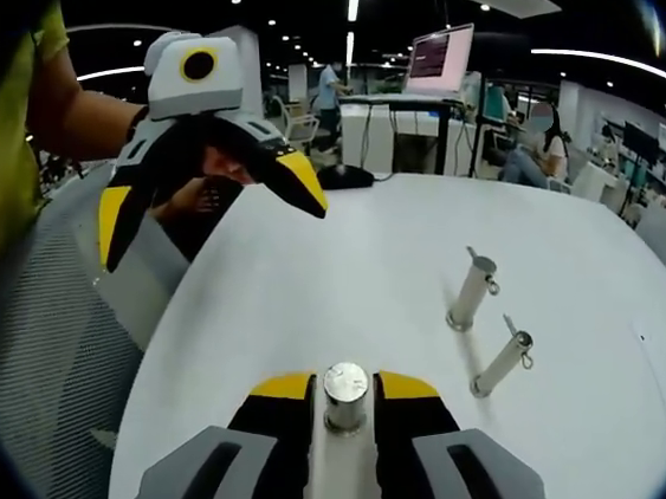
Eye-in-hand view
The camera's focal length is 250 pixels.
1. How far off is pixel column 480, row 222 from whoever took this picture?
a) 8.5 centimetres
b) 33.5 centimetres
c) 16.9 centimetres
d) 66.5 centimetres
b
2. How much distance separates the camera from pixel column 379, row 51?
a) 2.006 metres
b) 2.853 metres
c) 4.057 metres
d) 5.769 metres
c
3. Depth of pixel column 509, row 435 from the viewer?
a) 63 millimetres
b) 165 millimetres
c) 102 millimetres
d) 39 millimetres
c
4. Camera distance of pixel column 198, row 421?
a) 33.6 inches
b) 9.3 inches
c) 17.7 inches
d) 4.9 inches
d
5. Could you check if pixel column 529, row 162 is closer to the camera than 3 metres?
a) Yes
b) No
a
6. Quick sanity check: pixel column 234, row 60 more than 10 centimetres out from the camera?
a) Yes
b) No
a
